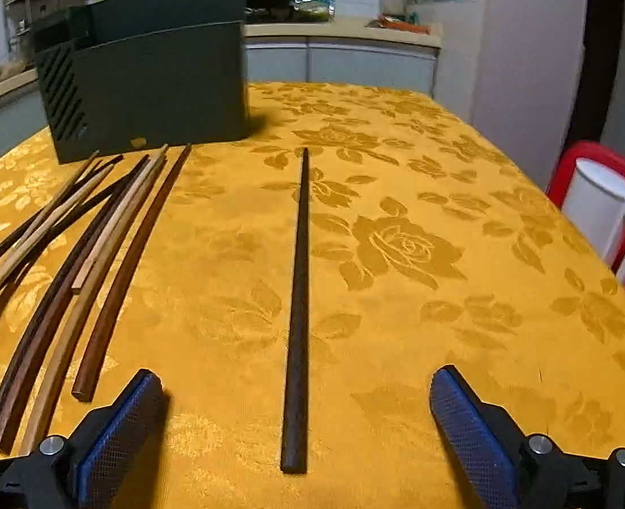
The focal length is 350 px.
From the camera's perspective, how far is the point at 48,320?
126 mm

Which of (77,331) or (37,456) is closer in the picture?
(37,456)

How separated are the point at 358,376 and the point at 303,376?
2.0 cm

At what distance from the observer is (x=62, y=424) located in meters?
0.094

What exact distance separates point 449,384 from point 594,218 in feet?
1.694

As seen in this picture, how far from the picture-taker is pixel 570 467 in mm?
51

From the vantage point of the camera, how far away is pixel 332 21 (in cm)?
127.3

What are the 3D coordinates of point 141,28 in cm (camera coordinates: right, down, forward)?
(-16.1, -22.4, 26.0)

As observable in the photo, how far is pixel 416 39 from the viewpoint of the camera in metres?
0.856

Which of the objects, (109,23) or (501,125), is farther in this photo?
(501,125)

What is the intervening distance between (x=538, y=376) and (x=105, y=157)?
0.380m

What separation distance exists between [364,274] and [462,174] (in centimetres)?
16.6

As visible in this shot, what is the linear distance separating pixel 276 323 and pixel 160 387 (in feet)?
0.176

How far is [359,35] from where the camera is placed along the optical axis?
86.3cm

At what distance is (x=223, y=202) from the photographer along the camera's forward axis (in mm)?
218

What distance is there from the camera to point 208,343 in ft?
0.430

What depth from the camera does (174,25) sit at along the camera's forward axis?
0.875 feet

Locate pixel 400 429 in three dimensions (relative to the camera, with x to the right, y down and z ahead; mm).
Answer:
(30, 58, 105)

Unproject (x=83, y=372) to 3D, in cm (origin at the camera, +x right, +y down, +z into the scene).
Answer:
(-8.7, 4.4, 10.8)

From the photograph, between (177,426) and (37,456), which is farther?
(177,426)

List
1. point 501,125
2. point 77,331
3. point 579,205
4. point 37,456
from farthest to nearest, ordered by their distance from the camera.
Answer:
point 501,125
point 579,205
point 77,331
point 37,456

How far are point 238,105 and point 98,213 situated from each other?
6.24 inches

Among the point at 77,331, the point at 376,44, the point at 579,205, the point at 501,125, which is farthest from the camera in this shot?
the point at 376,44
